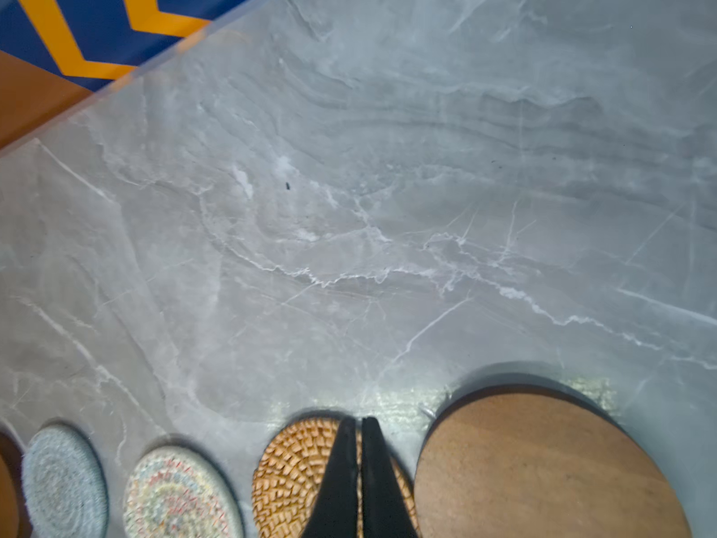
**What's the distance between pixel (x=647, y=453) and pixel (x=508, y=417)? Answer in m. Use a full sentence.**
In the real scene, pixel (x=647, y=453) and pixel (x=508, y=417) are separated by 0.059 metres, point to point.

**Let me know the depth of pixel (x=543, y=428). Answer in m. Use a full sentence.**
The range from the camera to pixel (x=543, y=428) is 0.137 metres.

**I'd like to know the distance between pixel (x=606, y=106) and pixel (x=598, y=516). Answer in m. Use a full sentence.**
The 3D distance between pixel (x=606, y=106) and pixel (x=598, y=516) comes to 0.168 metres.

**Find the distance between pixel (x=84, y=215) and the camera. Answer in m. Use a full sentence.**
From where the picture was taken, pixel (x=84, y=215) is about 0.252 metres away.

**How far does pixel (x=598, y=516) lie from the point of view of this shot? Answer in m. Use a full sentence.**
As far as I can tell, pixel (x=598, y=516) is 0.131 metres from the camera.

**Where along the depth axis is pixel (x=508, y=417), counting from the camera? Answer in m. Use a full sentence.**
Pixel (x=508, y=417) has a depth from the camera of 0.142 metres.

